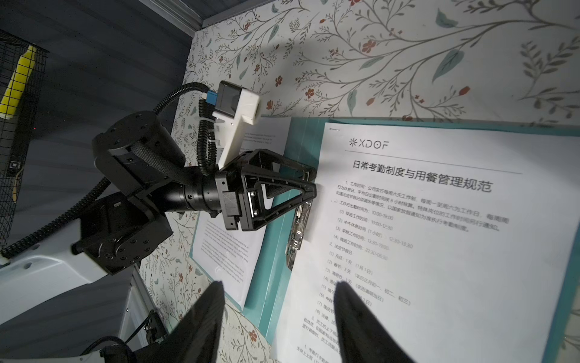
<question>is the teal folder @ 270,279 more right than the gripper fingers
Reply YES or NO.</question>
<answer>NO</answer>
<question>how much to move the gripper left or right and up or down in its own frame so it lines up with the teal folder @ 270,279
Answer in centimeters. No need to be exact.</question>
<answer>You'd move 1 centimeter left and 18 centimeters down.</answer>
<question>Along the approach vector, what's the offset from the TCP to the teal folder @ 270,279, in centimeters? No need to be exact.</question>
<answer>The teal folder @ 270,279 is 15 centimeters ahead.</answer>
